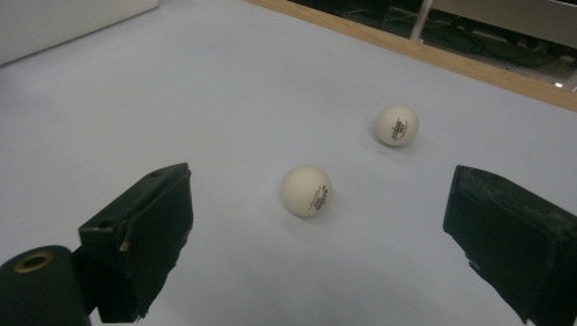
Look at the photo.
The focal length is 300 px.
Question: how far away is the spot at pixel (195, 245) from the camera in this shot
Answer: 22.0 centimeters.

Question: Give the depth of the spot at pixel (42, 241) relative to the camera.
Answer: The depth is 21.4 centimeters.

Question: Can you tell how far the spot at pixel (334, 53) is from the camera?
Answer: That's 41.2 centimeters.

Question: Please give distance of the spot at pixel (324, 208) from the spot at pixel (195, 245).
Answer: Approximately 10.6 centimeters.

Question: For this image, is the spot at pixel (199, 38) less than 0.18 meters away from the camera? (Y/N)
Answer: N

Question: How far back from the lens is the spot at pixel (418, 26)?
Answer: Its depth is about 158.1 centimeters.

